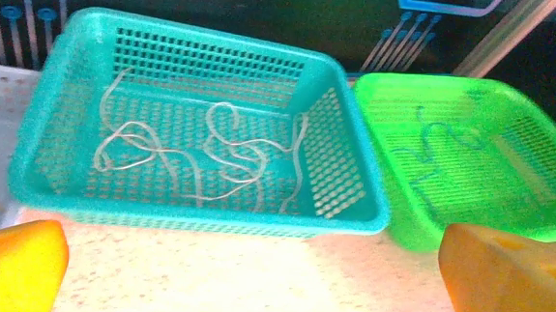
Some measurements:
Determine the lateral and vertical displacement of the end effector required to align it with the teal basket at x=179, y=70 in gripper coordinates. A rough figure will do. left 100 millimeters / down 116 millimeters
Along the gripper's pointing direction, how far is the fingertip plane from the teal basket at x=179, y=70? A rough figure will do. 407 millimeters
